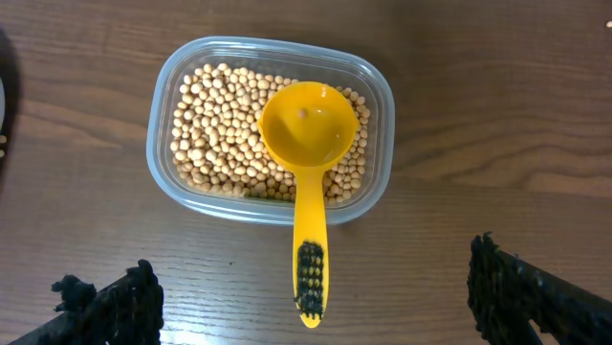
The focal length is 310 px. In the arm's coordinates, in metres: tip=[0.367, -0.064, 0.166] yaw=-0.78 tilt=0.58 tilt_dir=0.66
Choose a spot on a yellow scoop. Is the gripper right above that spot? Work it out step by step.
Yellow scoop: at (309, 124)
Going straight down, the gripper lands at: (290, 249)
Error right in the image ≈ 0.014 m
Error up in the image ≈ 0.088 m
Image right, in the arm's axes = (cos(yaw), sin(yaw)) = (cos(-0.78), sin(-0.78)) = (0.711, -0.703)
Image up, in the arm's axes = (-sin(yaw), cos(yaw)) = (0.703, 0.711)
Move = error right · image right + error up · image up = 0.014 · (0.711, -0.703) + 0.088 · (0.703, 0.711) = (0.072, 0.053) m
Goal = tip + move = (0.367, -0.064) + (0.072, 0.053) = (0.439, -0.011) m
Distance to move = √(0.072² + 0.053²) = 0.089 m
Lined up (within 0.02 m)? 0.089 ≥ 0.02, so no
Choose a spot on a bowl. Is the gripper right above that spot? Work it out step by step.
Bowl: at (304, 62)
Going straight down, the gripper lands at: (290, 249)
Error right in the image ≈ 0.009 m
Error up in the image ≈ 0.129 m
Image right, in the arm's axes = (cos(yaw), sin(yaw)) = (cos(-0.78), sin(-0.78)) = (0.711, -0.703)
Image up, in the arm's axes = (-sin(yaw), cos(yaw)) = (0.703, 0.711)
Move = error right · image right + error up · image up = 0.009 · (0.711, -0.703) + 0.129 · (0.703, 0.711) = (0.097, 0.085) m
Goal = tip + move = (0.367, -0.064) + (0.097, 0.085) = (0.464, 0.021) m
Distance to move = √(0.097² + 0.085²) = 0.129 m
Lined up (within 0.02 m)? 0.129 ≥ 0.02, so no
